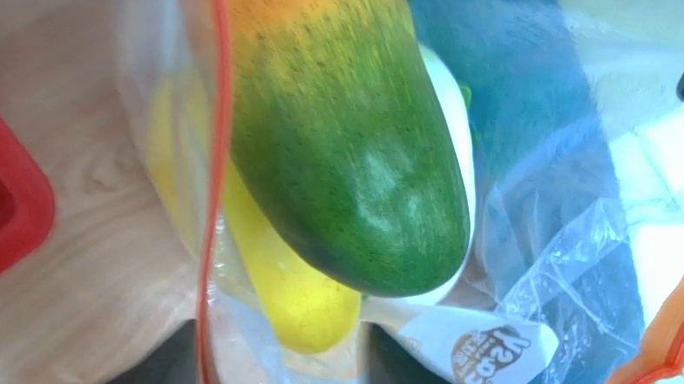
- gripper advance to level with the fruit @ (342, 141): 40 millimeters.
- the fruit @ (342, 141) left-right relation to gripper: Right.
